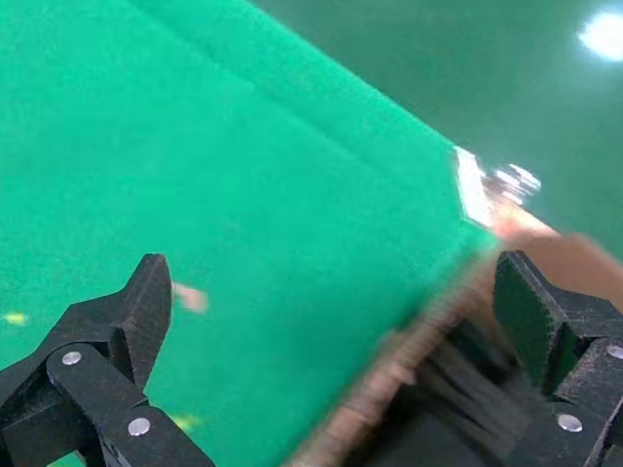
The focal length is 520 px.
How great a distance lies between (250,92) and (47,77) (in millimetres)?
215

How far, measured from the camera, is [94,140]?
0.496 metres

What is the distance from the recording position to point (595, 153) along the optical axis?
455 millimetres

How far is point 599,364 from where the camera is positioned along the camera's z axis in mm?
97

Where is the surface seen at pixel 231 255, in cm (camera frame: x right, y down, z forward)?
(-7.1, 2.0, 45.7)

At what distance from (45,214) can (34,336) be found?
11.5 centimetres

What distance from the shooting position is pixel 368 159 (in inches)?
18.55

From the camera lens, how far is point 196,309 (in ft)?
1.463

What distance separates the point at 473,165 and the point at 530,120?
67 millimetres

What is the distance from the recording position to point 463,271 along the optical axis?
0.440m

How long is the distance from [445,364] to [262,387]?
0.151 m

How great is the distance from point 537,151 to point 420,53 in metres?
0.142

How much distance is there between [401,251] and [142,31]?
1.140ft

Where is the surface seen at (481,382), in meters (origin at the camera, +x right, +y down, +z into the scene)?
(0.136, 0.119, 0.412)

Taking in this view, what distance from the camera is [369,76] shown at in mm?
492

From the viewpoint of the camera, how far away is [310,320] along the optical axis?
438 millimetres

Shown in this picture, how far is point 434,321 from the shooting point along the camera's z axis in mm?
428

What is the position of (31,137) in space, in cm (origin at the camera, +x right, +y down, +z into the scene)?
(-27.8, -9.5, 50.2)
